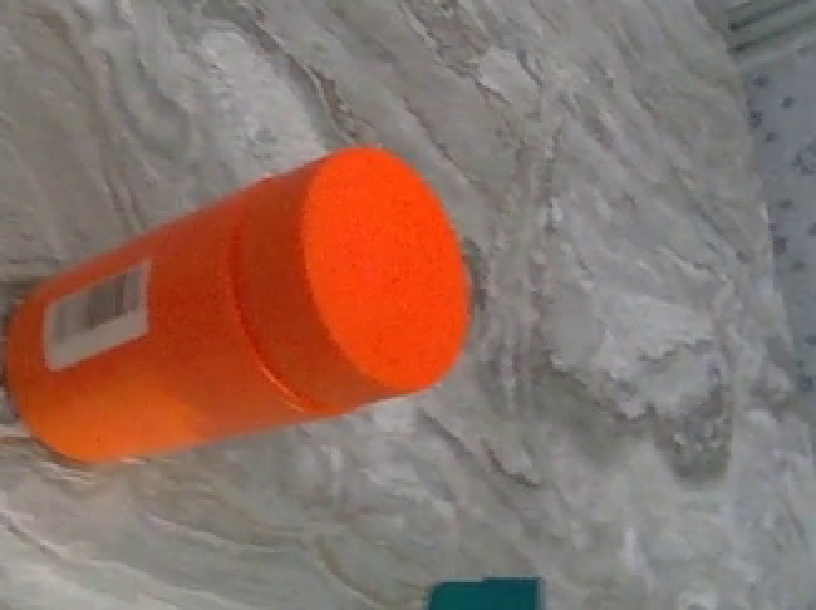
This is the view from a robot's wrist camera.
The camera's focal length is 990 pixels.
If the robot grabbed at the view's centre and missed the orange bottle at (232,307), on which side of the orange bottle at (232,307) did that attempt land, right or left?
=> right
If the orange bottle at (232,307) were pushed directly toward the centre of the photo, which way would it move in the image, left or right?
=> right
